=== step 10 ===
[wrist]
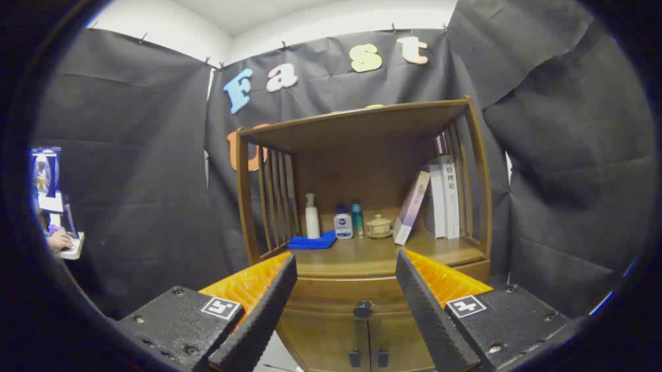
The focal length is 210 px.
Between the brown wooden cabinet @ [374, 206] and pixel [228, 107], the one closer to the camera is the brown wooden cabinet @ [374, 206].
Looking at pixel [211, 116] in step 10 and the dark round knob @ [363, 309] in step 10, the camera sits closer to the dark round knob @ [363, 309] in step 10.
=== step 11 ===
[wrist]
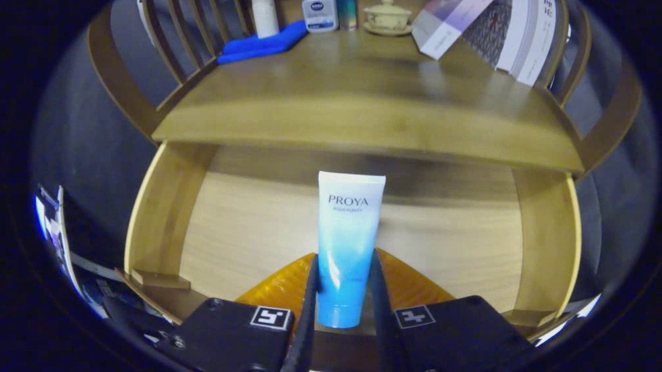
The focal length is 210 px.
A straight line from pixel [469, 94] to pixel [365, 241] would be 19.9 cm long.
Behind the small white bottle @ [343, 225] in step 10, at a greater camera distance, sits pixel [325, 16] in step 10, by 90.9 cm.
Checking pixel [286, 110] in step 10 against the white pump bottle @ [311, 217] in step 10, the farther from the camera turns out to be pixel [286, 110] in step 10.
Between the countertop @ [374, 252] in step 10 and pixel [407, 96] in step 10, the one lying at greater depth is pixel [407, 96] in step 10.
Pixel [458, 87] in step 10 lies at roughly 101.6 cm from the camera.
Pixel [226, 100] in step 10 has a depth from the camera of 129.8 cm.
